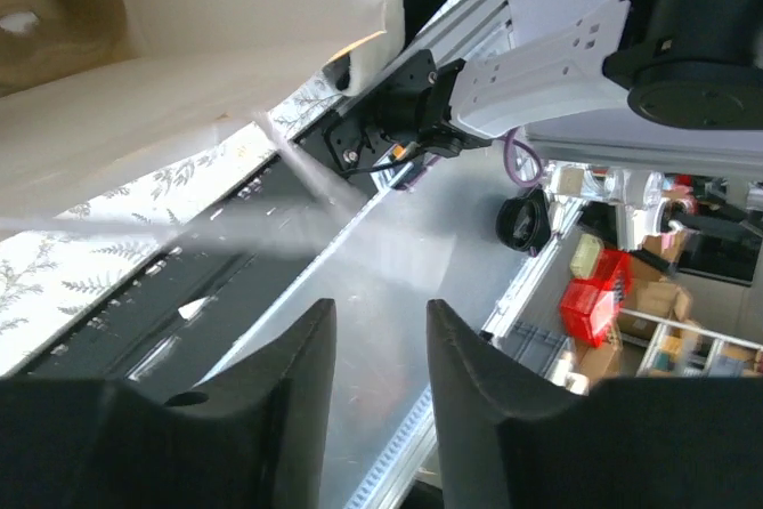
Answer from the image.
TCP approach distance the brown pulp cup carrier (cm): 23.8
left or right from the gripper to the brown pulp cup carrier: left
